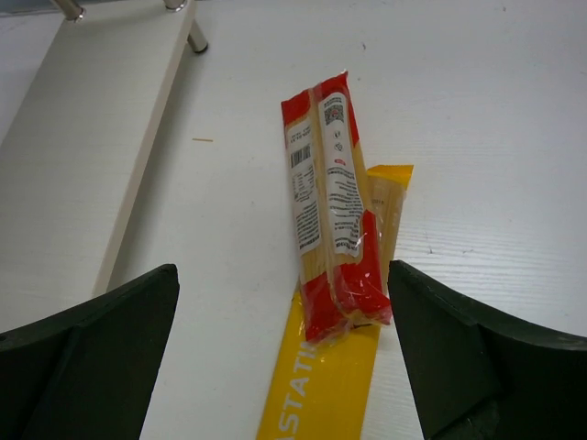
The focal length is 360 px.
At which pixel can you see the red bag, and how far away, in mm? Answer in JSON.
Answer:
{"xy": [329, 202], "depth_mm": 323}

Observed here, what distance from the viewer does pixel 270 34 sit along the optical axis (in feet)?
1.617

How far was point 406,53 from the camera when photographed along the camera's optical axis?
17.24 inches

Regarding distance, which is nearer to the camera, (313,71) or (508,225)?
(508,225)

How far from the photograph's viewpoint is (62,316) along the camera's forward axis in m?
0.091

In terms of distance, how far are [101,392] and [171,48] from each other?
42.2cm

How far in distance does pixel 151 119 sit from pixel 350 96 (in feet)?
0.745

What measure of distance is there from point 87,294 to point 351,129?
0.293 meters

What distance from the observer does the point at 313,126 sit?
1.261 feet

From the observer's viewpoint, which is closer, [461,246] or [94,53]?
[461,246]

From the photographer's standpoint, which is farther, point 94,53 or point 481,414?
point 94,53

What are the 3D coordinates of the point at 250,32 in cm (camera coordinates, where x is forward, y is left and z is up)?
(50.2, 6.2, 26.5)

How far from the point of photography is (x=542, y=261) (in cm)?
32.3

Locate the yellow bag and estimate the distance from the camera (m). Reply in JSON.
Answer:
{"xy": [339, 386], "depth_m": 0.312}

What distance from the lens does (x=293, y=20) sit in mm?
495

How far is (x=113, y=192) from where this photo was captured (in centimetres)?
35.6

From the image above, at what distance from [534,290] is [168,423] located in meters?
0.354

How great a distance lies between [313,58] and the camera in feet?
1.521

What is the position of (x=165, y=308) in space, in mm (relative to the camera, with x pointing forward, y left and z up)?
(133, 48, -32)
